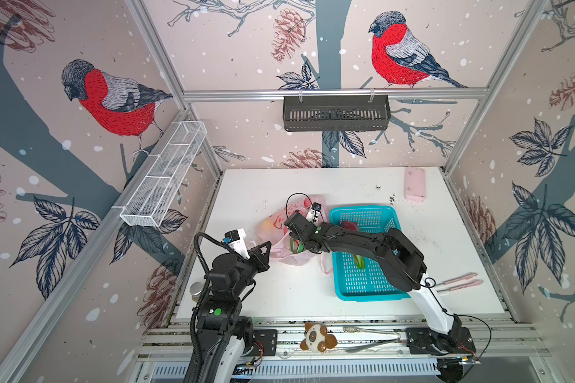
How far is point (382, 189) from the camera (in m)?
1.171
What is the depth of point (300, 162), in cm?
126.9
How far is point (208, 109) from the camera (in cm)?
103.7
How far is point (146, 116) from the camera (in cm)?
80.5
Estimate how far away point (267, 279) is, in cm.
87.7
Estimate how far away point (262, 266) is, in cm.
67.6
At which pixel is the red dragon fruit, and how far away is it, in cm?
(345, 225), 93.2 cm
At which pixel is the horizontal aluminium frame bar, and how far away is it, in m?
(187, 94), 0.963 m
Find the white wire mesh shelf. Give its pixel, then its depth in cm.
(154, 192), 74.5 cm
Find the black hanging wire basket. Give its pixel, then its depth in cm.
(321, 113), 109.9 cm
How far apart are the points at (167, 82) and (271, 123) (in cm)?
41.3
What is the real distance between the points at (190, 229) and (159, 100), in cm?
53.0
